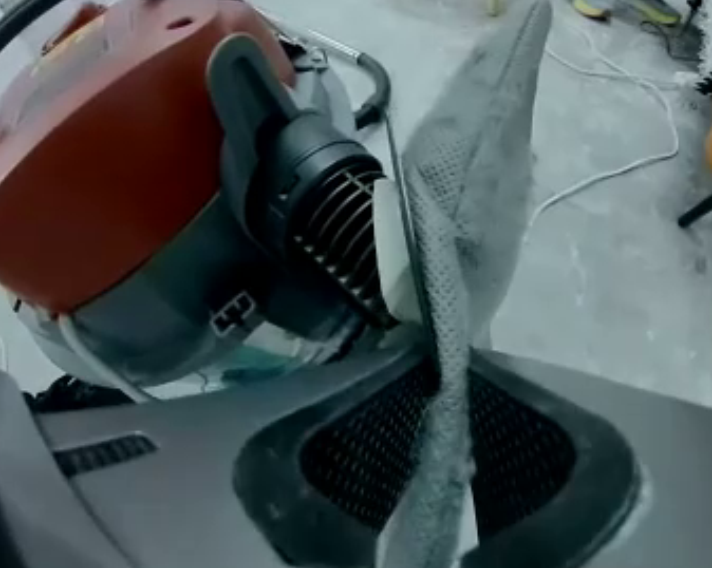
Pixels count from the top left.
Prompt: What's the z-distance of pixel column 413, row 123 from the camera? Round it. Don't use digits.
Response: Sixty-one centimetres.

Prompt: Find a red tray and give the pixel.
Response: No red tray visible.

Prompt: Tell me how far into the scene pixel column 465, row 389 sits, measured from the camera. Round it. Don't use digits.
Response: Ten centimetres.

